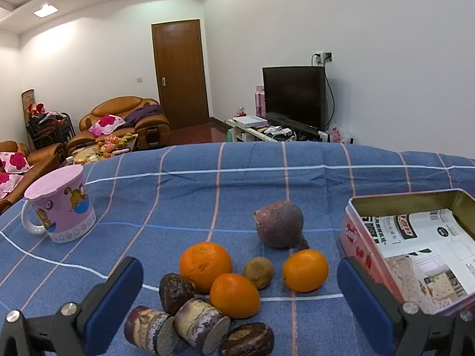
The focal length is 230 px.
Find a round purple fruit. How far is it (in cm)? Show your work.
Location: (279, 224)
Edges: (276, 201), (284, 250)
Apparent size = sqrt((284 - 276)^2 + (250 - 201)^2) = 50 px
Actual size: about 5.0 cm
Distance from the camera = focal length * actual size / apparent size = 230 * 5.0 / 50 = 23.0 cm
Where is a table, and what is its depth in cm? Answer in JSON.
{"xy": [189, 191], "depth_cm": 31.7}
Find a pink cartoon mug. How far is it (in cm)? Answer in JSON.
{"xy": [61, 210], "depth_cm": 23.9}
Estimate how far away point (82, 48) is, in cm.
282.2
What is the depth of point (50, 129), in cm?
271.6
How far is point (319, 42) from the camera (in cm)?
137.8
